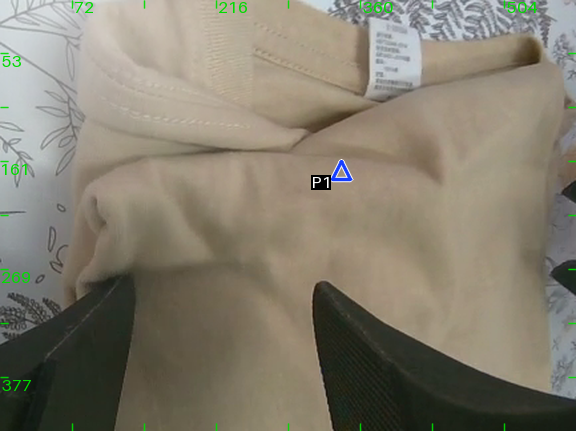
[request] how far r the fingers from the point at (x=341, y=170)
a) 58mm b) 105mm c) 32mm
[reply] a
